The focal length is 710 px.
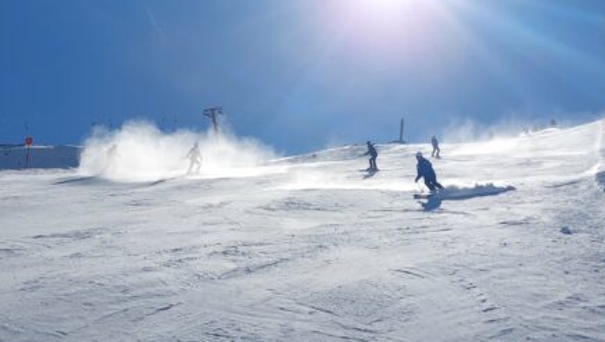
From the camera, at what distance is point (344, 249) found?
39.3ft

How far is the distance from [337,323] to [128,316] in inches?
98.6

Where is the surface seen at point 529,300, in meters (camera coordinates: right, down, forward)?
(2.69, 1.56, 8.50)

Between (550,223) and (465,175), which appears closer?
(550,223)

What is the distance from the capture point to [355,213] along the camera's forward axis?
16274 mm

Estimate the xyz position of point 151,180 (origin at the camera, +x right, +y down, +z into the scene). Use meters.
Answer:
(-6.03, 0.40, 28.29)

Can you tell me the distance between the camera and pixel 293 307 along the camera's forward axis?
8570 millimetres

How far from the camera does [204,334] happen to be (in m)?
7.63

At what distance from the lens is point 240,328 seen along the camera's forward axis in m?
7.82

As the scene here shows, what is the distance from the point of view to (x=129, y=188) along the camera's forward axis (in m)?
24.9

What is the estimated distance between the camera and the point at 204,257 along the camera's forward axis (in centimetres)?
1149

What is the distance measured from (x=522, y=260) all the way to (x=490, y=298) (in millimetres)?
2068

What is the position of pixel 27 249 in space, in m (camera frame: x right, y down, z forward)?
(-5.13, 1.46, 12.93)

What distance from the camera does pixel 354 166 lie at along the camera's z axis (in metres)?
33.9

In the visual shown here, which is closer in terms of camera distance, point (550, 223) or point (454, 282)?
point (454, 282)

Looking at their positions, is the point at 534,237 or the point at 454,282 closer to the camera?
the point at 454,282

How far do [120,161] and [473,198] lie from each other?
78.3ft

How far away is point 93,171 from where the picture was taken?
3456 cm

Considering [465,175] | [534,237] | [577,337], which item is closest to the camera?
[577,337]

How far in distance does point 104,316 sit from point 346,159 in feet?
109

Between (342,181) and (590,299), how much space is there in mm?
17677

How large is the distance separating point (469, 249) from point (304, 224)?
4.24 m

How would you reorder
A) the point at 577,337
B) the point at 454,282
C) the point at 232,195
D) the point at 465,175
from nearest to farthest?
the point at 577,337 < the point at 454,282 < the point at 232,195 < the point at 465,175
